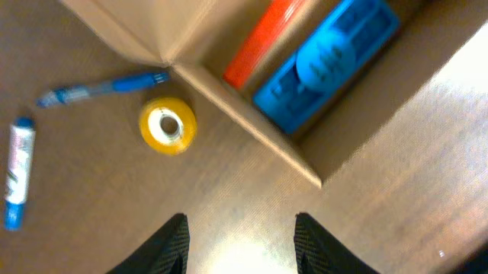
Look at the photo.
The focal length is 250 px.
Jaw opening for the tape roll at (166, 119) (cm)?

5.9 cm.

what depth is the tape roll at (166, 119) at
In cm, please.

26.7 cm.

